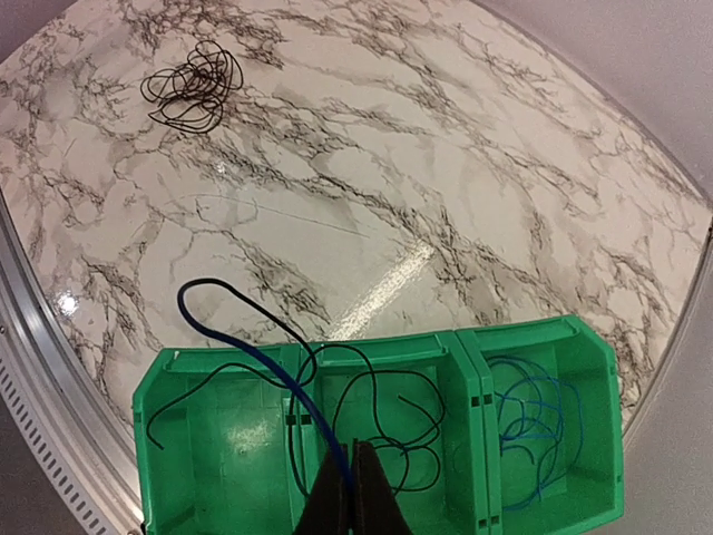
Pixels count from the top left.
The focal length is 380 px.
Q: Between pixel (x=128, y=468) and pixel (x=548, y=169), how much farther out is the latter?
1. 20.6 centimeters
2. 9.7 centimeters
3. 14.1 centimeters
A: 2. 9.7 centimeters
Q: Guess how far pixel (x=657, y=422) is from the lens.
1. 13.9 centimeters
2. 30.5 centimeters
A: 2. 30.5 centimeters
Q: If I'm looking through this camera, how far away is pixel (x=469, y=338)?
1. 49.4 centimeters
2. 28.2 centimeters
3. 16.1 centimeters
4. 9.2 centimeters
A: 2. 28.2 centimeters
Q: Give me the depth of pixel (x=40, y=430).
1. 28.9 centimeters
2. 57.0 centimeters
A: 1. 28.9 centimeters
Q: Pixel (x=467, y=214) and pixel (x=306, y=26): which one is nearer to the camera?
1. pixel (x=306, y=26)
2. pixel (x=467, y=214)
A: 2. pixel (x=467, y=214)
